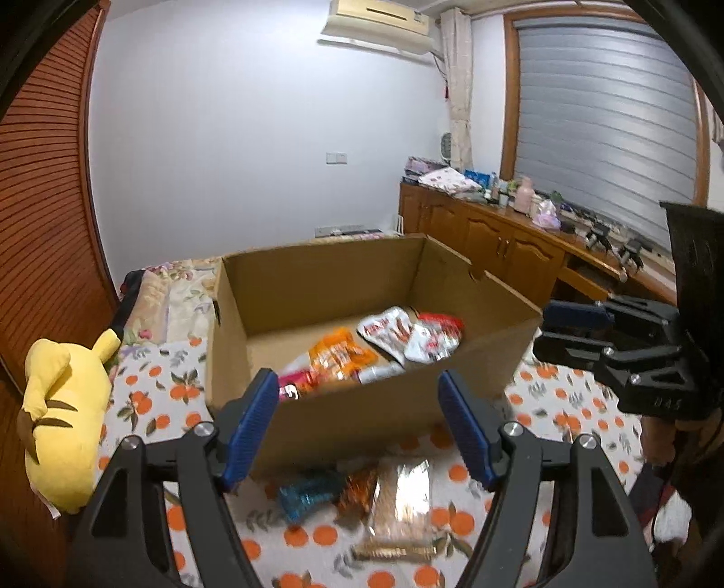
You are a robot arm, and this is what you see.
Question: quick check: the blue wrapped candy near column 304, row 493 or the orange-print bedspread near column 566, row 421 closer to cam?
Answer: the blue wrapped candy

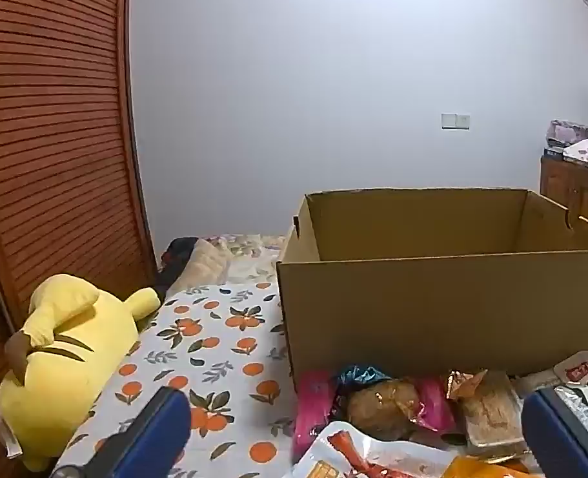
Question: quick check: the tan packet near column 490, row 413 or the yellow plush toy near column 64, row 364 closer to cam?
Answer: the tan packet

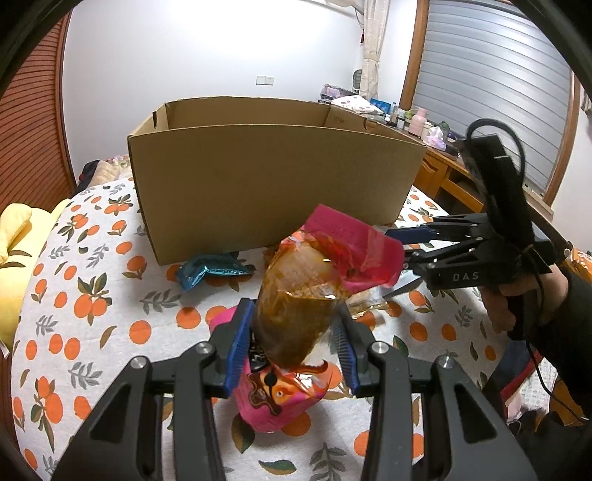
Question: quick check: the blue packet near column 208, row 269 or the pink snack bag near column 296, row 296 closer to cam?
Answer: the pink snack bag

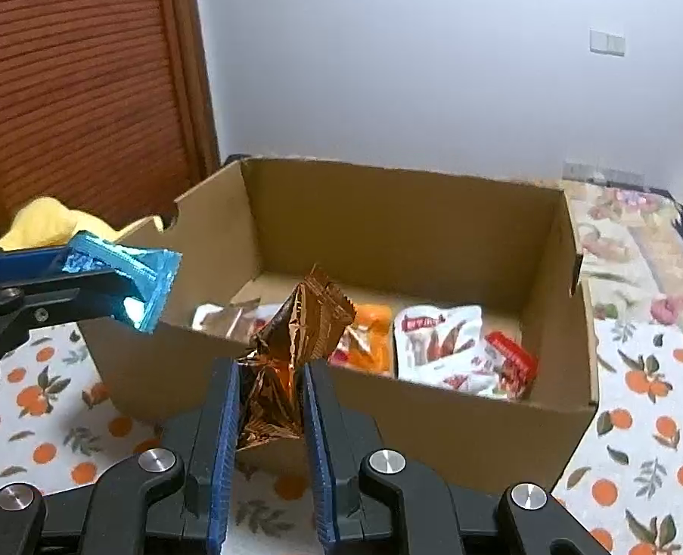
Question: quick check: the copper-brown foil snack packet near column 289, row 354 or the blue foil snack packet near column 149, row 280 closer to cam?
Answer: the copper-brown foil snack packet

